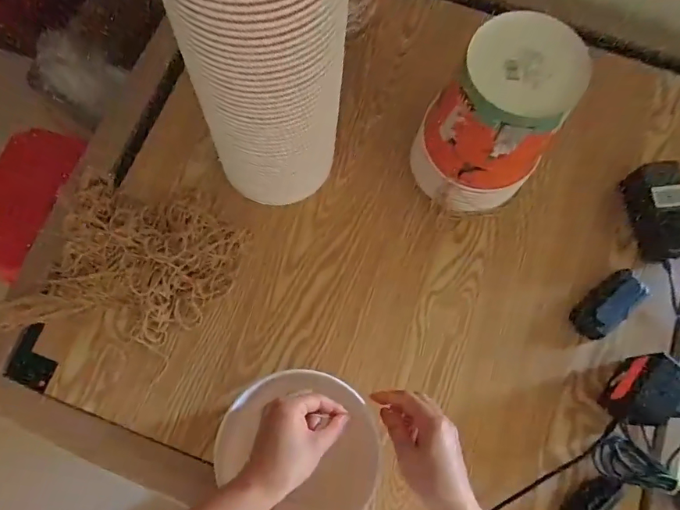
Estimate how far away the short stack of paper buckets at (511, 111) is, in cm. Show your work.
Edges: (558, 19), (438, 203)
True size ≈ 27.6 cm
Apparent size = √((558 − 438)² + (203 − 19)²) = 220 px
Focal length ≈ 440 px
Distance = focal length × true size ÷ apparent size = 440 × 27.6 ÷ 220 = 55.2 cm
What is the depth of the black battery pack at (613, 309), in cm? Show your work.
Edges: (577, 332), (637, 277)
True size ≈ 11.1 cm
Apparent size = √((637 − 577)² + (332 − 277)²) = 81 px
Distance = focal length × true size ÷ apparent size = 440 × 11.1 ÷ 81 = 60.3 cm
